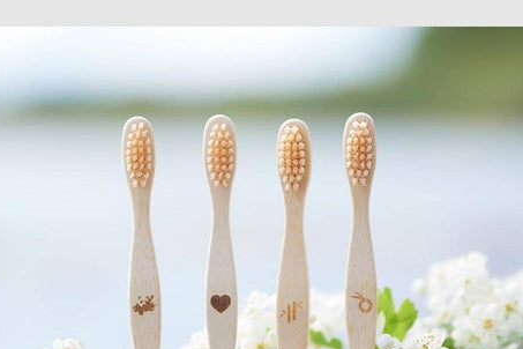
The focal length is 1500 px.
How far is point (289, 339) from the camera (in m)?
0.534
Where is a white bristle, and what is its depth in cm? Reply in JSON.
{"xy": [139, 154], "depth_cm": 52.3}
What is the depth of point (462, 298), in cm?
60.0
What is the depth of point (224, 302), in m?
0.531
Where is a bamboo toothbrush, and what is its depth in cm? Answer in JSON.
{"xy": [143, 307], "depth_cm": 53.1}
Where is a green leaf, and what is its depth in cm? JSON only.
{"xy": [396, 316], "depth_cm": 57.6}
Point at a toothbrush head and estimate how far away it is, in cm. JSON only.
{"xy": [359, 149], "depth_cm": 52.1}
